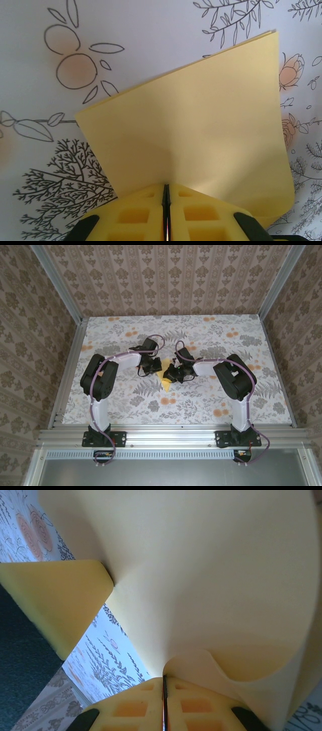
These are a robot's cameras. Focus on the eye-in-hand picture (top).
| farther from lens, point (64, 94) or point (251, 53) | point (251, 53) |
| lens-to-sheet at (201, 126) distance (mm) | 89 |
| larger camera distance point (280, 193) or point (92, 65) | point (280, 193) |
| greater camera distance (point (112, 103), point (274, 58)) | point (274, 58) |
